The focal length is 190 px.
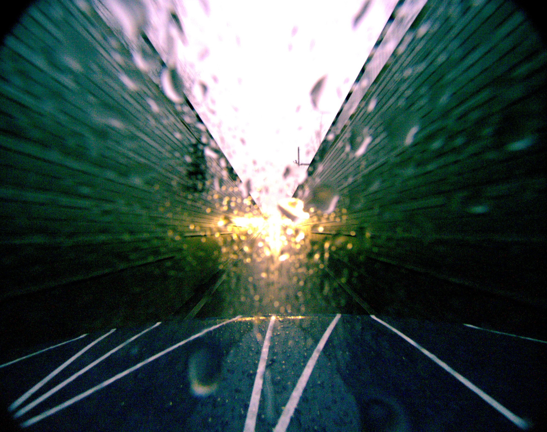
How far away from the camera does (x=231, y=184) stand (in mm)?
11838

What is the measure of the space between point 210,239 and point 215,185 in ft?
7.89

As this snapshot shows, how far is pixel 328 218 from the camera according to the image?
7.83 m

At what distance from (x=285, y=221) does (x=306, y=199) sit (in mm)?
26323

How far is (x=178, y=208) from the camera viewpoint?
5.38 m

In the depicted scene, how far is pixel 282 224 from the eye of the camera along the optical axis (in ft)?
117

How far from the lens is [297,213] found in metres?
18.1

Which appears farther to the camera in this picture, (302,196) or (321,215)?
(302,196)

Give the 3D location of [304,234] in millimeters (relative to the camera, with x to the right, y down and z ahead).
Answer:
(2238, 1252, 14493)

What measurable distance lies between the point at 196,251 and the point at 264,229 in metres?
18.1

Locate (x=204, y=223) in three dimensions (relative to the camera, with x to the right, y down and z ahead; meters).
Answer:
(-2.66, 0.18, 7.26)

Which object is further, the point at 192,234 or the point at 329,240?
the point at 329,240

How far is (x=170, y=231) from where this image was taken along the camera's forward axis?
16.2ft

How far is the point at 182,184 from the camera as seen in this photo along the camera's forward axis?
5.53 meters

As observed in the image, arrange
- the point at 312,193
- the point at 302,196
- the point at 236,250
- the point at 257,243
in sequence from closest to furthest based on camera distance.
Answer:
the point at 236,250, the point at 312,193, the point at 257,243, the point at 302,196

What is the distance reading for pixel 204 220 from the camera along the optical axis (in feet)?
23.5

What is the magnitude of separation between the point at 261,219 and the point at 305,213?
84.5ft

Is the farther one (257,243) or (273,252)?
(257,243)

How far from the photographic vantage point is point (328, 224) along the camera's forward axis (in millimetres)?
7825

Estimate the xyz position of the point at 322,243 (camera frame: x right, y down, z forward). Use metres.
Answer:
(2.25, 1.19, 9.02)

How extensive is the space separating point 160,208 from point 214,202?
4130 mm

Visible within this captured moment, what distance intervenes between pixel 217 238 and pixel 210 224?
1.13m

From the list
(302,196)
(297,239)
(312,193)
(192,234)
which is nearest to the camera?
(192,234)
